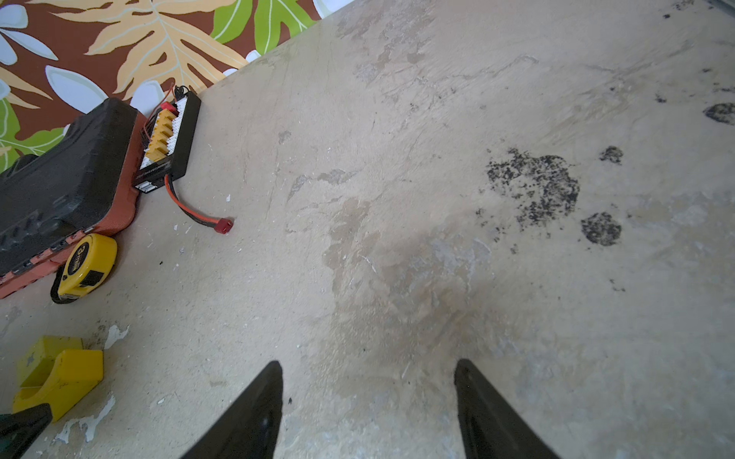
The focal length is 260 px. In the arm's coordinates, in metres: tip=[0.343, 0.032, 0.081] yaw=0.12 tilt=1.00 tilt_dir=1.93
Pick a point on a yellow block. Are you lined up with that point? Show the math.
Yellow block: at (75, 375)
Spot straight below the gripper: (406, 375)
Offset right in the picture ≈ -0.281 m
Offset up in the picture ≈ 0.004 m
Picture right, in the arm's axes = (cos(yaw), sin(yaw)) = (cos(0.12), sin(0.12)) = (0.993, 0.120)
Picture up, in the arm's axes = (-sin(yaw), cos(yaw)) = (-0.120, 0.993)
Move = offset right × picture right + offset up × picture up = -0.281 × (0.993, 0.120) + 0.004 × (-0.120, 0.993) = (-0.280, -0.030) m
Goal = tip + move = (0.343, 0.032) + (-0.280, -0.030) = (0.063, 0.002) m
Distance to move = √((-0.280)² + (-0.030)²) = 0.282 m
Lined up (within 0.02 m)? 0.282 ≥ 0.02, so no
